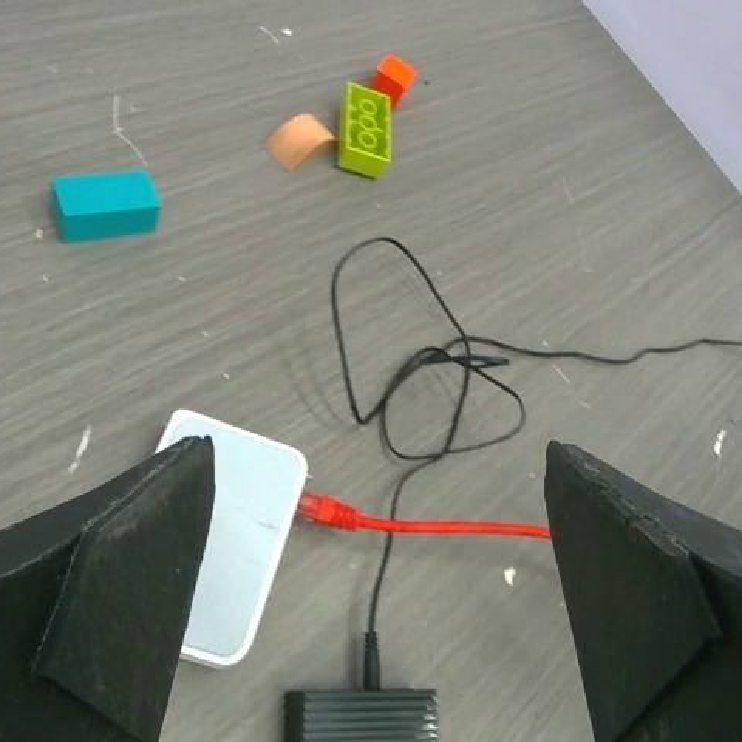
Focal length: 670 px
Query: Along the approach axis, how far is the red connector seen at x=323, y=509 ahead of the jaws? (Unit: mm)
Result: approx. 79 mm
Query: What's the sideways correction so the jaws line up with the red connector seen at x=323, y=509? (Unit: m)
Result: left: 0.030 m
